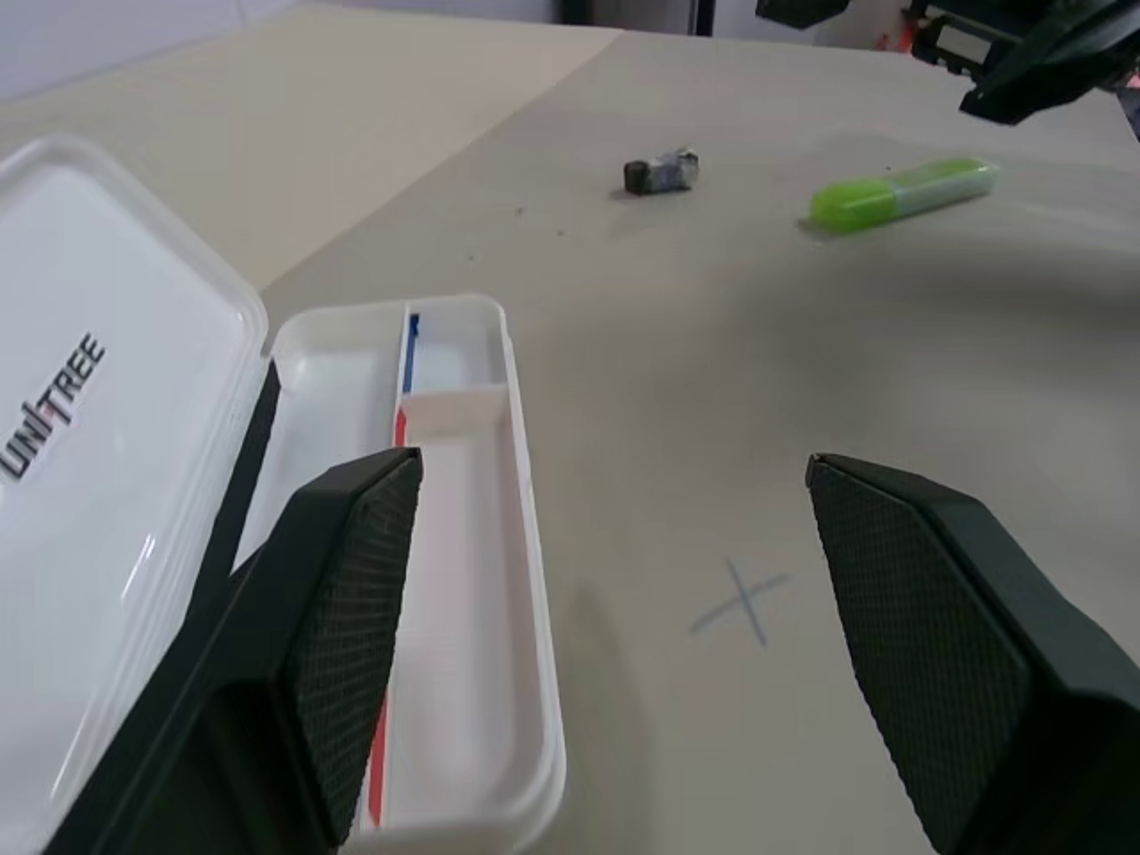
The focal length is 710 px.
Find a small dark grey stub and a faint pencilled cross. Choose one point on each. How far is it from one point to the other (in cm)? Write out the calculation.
Small dark grey stub: at (661, 173), depth ≈ 37.1 cm
Faint pencilled cross: at (745, 602), depth ≈ 18.2 cm
Gap in the image plane ≈ 18.1 cm
Depth gap = 37.1 - 18.2 = 18.9 cm
Straight-line distance = √(gap in the image plane² + depth gap²) = √(18.1² + 18.9²) = 26.2 cm
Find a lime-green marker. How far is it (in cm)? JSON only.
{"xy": [902, 191], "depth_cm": 35.0}
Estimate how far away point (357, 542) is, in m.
0.073
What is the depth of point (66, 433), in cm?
15.6
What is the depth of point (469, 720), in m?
0.159
